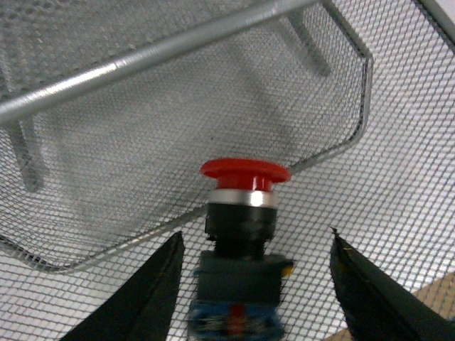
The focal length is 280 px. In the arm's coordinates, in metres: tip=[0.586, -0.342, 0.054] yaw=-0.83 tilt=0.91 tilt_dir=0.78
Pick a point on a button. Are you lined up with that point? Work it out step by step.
Button: pixel (244, 213)
Going straight down, the gripper lands at: (251, 238)
Gap right in the image: about -0.003 m
Gap up in the image: about 0.009 m
Image right, in the arm's axes = (cos(yaw), sin(yaw)) = (cos(-0.83), sin(-0.83)) = (0.675, -0.738)
Image up, in the arm's axes = (-sin(yaw), cos(yaw)) = (0.738, 0.675)
Move = gap right * image right + gap up * image up = -0.003 * (0.675, -0.738) + 0.009 * (0.738, 0.675) = (0.005, 0.008) m
Target = tip + move = (0.586, -0.342) + (0.005, 0.008) = (0.591, -0.334) m
Length of the move = sqrt(0.005^2 + 0.008^2) = 0.009 m
Lined up (within 0.02 m)? 0.009 < 0.02, so yes
